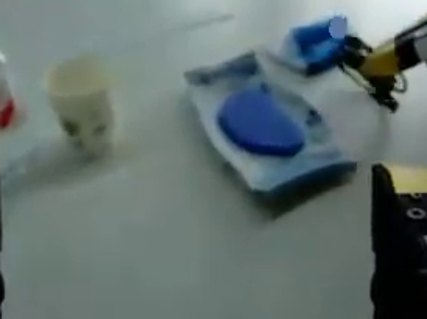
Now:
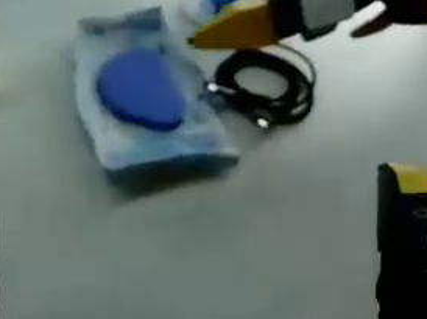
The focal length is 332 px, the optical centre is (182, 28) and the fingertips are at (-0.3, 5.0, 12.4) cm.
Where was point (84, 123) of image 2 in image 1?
[225, 158]
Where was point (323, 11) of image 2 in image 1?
out of view
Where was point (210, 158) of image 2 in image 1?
[339, 168]
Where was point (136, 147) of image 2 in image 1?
[274, 170]
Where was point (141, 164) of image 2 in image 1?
[285, 182]
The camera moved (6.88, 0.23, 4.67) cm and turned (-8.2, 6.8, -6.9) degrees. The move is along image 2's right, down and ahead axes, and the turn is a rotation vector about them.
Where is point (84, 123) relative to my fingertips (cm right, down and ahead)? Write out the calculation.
Same point in image 1: (225, 158)
Lens distortion: too large to triangulate
Estimated depth ≈ 24.0 cm
Right of the camera ≈ -7.5 cm
Down from the camera ≈ 7.3 cm
Offset = (right, down, depth) - fingertips = (-7.5, 7.3, 24.0) - (-0.3, 5.0, 12.4) = (-7.2, 2.3, 11.6) cm
Between the fingers? no
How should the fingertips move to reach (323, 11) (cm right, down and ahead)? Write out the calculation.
Same point in image 1: out of view, so can't triangulate
Estimated depth ≈ 18.2 cm
Right of the camera ≈ 8.2 cm
Down from the camera ≈ -1.0 cm
Offset = (right, down, depth) - fingertips = (8.2, -1.0, 18.2) - (-0.3, 5.0, 12.4) = (8.5, -6.0, 5.8) cm
Between the fingers? no
